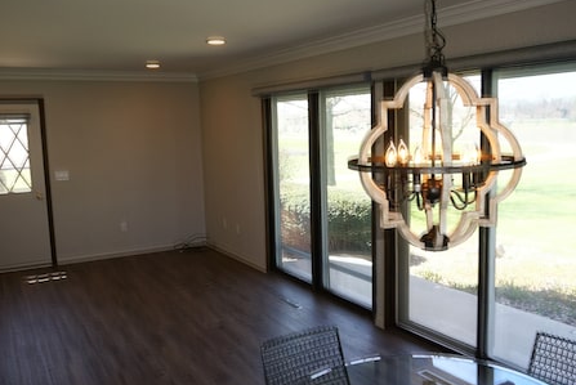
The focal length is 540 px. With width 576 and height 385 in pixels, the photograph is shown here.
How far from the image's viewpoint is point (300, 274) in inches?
228

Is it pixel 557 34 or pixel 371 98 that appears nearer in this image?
pixel 557 34

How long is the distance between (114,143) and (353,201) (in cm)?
365

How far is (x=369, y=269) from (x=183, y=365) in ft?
5.83

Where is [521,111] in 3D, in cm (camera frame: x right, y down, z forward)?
(142, -49, 326)

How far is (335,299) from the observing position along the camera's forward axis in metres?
5.17

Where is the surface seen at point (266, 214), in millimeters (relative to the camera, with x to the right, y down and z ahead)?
(-241, 245, 6082)

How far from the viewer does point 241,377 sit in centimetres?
370

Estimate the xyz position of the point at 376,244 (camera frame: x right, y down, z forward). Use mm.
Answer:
(732, 424, 4447)

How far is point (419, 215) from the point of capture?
394cm

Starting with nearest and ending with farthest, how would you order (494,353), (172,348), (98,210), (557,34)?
(557,34), (494,353), (172,348), (98,210)

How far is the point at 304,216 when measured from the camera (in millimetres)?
5609

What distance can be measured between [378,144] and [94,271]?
4.03 meters

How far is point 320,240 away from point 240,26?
7.64 ft

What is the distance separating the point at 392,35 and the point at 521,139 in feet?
4.14

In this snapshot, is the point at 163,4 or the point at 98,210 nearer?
the point at 163,4

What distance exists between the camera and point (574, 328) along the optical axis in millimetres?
3071

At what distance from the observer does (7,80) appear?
6.45 meters

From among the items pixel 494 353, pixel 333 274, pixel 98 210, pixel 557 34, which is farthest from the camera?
pixel 98 210

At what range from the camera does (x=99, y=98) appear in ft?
22.8

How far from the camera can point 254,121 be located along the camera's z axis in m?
6.12

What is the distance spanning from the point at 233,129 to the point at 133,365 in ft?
11.0
